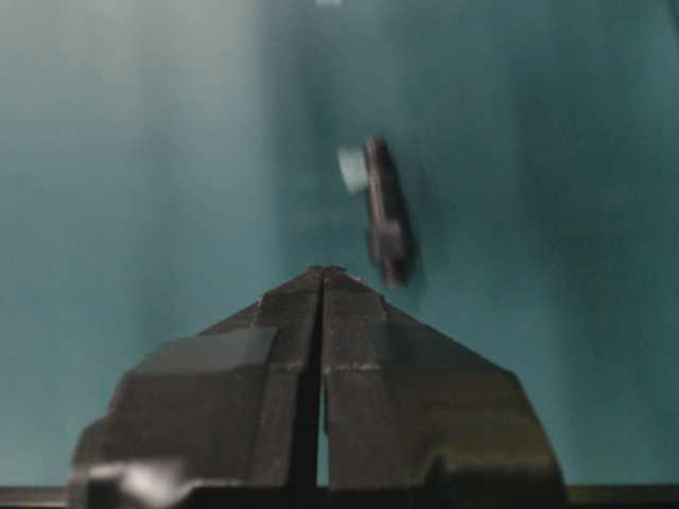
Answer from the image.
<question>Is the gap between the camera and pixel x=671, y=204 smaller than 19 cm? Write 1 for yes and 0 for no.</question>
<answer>0</answer>
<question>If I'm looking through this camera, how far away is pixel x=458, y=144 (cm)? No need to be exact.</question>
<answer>30 cm from the camera.</answer>
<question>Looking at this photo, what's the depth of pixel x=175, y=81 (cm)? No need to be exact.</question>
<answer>The depth is 31 cm.</answer>
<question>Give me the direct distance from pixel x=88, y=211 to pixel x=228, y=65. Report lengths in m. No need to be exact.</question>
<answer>That's roughly 0.09 m.</answer>
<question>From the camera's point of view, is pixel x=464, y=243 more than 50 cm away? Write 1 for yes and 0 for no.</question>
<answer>0</answer>
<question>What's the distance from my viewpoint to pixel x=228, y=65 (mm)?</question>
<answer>Looks like 306 mm.</answer>
